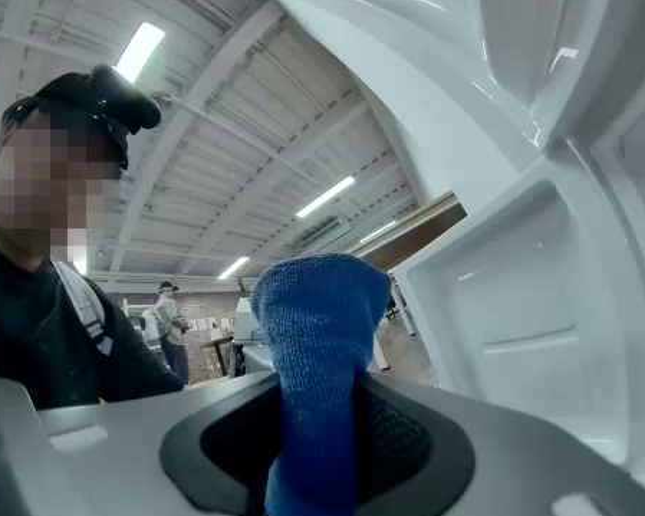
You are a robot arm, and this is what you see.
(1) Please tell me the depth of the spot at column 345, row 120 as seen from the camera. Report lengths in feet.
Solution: about 9 feet
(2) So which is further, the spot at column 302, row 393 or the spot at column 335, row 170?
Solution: the spot at column 335, row 170
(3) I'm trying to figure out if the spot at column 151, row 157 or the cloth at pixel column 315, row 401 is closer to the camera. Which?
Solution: the cloth at pixel column 315, row 401
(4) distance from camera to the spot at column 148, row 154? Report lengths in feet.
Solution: about 7 feet
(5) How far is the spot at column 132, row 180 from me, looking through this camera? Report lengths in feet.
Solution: about 8 feet
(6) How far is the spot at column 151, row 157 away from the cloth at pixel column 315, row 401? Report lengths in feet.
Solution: about 10 feet
